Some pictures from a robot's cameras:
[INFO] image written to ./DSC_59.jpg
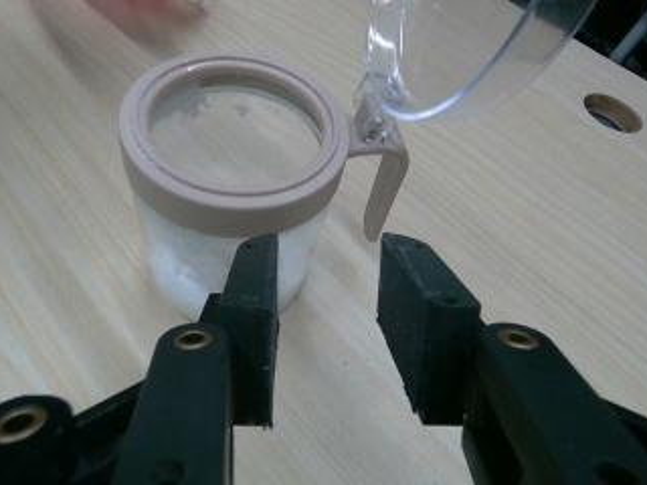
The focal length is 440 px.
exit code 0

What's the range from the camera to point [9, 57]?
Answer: 27.3 cm.
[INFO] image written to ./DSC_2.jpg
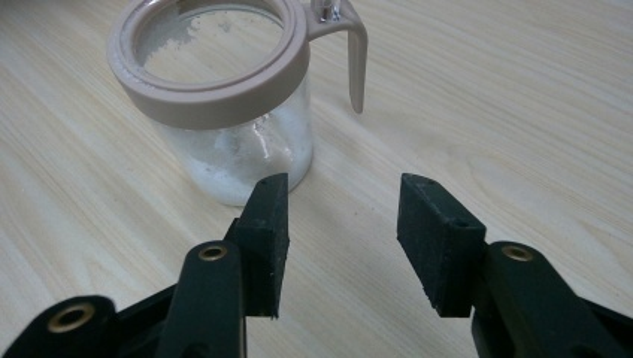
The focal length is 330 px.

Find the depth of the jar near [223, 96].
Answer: 11.1 cm.
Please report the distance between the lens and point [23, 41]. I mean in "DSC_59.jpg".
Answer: 28.4 cm.
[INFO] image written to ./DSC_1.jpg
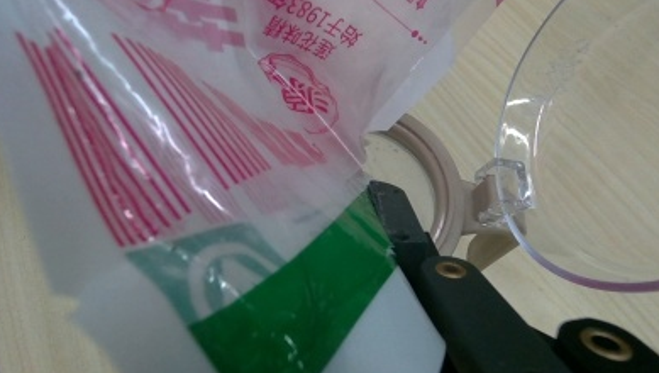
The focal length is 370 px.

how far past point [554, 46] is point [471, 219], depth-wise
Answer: 2.4 cm.
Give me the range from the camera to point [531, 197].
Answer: 11.4 cm.
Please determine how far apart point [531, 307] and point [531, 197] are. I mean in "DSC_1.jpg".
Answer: 12.0 cm.
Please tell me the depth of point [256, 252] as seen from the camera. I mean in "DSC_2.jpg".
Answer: 7.3 cm.
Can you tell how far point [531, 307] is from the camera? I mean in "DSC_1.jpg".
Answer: 20.2 cm.
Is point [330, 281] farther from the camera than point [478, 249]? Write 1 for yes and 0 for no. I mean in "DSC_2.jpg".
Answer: 1
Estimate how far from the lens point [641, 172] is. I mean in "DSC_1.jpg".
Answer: 24.5 cm.
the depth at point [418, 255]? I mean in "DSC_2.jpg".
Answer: 8.8 cm.
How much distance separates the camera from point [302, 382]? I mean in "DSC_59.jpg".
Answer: 19.6 cm.
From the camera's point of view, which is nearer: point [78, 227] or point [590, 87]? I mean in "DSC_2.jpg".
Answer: Point [78, 227].
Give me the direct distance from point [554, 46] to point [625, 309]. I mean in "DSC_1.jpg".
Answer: 18.0 cm.
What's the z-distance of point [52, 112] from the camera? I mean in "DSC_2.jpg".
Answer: 22.9 cm.
